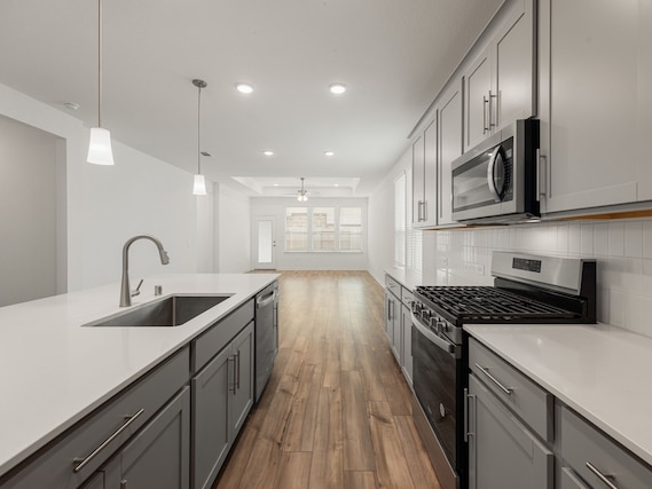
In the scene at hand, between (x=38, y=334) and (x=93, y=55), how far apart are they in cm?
220

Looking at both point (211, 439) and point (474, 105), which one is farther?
point (474, 105)

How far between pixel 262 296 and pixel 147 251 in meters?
3.81

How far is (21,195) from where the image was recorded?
3.87 metres

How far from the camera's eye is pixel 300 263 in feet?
39.0

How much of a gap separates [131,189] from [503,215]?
17.7ft

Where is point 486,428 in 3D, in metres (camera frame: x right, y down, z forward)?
(0.60, 0.69, 1.25)

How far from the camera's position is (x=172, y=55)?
8.27 ft

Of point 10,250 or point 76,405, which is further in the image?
point 10,250

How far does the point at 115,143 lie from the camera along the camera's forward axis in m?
4.92

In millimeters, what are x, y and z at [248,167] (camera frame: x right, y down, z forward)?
(-1492, -1481, 6607)

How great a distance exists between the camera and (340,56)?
98.2 inches

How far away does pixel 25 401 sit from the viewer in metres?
0.82

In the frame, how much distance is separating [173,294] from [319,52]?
6.53 ft

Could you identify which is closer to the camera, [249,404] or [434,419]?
[434,419]

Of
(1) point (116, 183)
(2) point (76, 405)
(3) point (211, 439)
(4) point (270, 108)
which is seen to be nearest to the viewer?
(2) point (76, 405)

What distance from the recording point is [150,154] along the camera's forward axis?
18.6ft

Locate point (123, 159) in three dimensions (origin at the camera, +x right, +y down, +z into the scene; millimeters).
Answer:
(-2977, -1248, 5110)

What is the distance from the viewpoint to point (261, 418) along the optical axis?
2.40 metres

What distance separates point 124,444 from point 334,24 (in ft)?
7.66

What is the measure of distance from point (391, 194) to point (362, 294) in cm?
218

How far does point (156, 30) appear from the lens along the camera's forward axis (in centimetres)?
223

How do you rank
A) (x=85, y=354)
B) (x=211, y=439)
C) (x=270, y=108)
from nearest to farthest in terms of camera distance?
1. (x=85, y=354)
2. (x=211, y=439)
3. (x=270, y=108)
